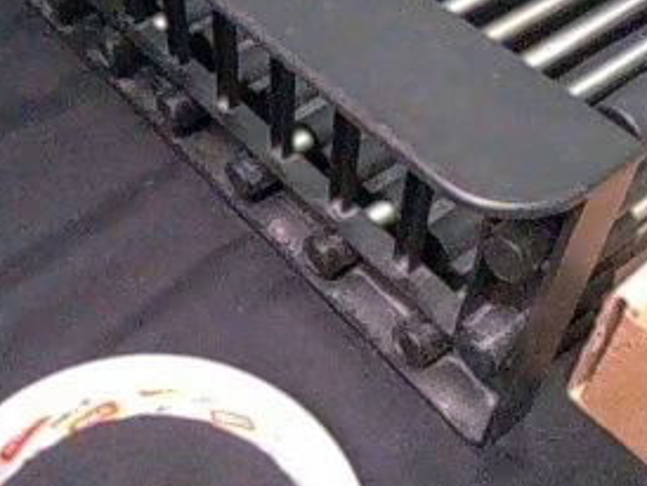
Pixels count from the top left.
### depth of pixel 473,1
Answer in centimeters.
About 28.9cm.

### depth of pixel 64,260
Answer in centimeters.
About 23.6cm.

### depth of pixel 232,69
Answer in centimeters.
About 23.7cm.

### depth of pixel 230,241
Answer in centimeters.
About 24.2cm.

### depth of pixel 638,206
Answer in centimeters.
About 18.7cm.

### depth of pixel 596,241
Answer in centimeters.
About 15.6cm.

